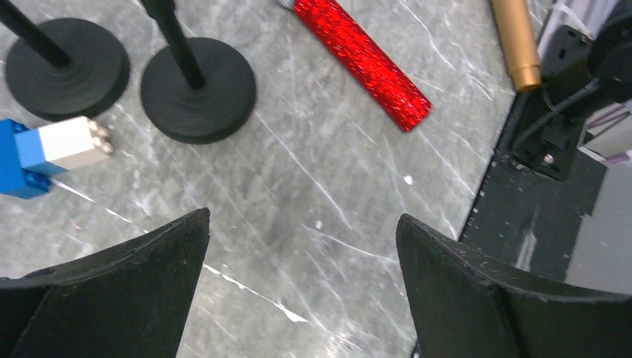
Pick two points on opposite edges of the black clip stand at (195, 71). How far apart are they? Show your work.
Real size ≈ 10.5 cm
Opposite edges: (145, 71), (252, 72)
Apparent size = √((252 − 145)² + (72 − 71)²) = 107 px
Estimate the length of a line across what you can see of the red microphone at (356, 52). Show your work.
Real size ≈ 3.8 cm
Opposite edges: (344, 65), (371, 39)
Apparent size = √((371 − 344)² + (65 − 39)²) = 37 px
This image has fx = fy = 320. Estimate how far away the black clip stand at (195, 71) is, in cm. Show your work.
Distance from the camera = focal length × real size / apparent size = 320 × 10.5 / 107 = 31.4 cm
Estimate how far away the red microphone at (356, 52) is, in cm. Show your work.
Distance from the camera = focal length × real size / apparent size = 320 × 3.8 / 37 = 32.9 cm
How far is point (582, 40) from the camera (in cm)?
39.7
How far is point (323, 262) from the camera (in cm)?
31.1
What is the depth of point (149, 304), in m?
0.10
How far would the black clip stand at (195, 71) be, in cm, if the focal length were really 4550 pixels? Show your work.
Distance from the camera = focal length × real size / apparent size = 4550 × 10.5 / 107 = 446.5 cm
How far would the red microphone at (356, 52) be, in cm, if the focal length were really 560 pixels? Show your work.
Distance from the camera = focal length × real size / apparent size = 560 × 3.8 / 37 = 57.5 cm
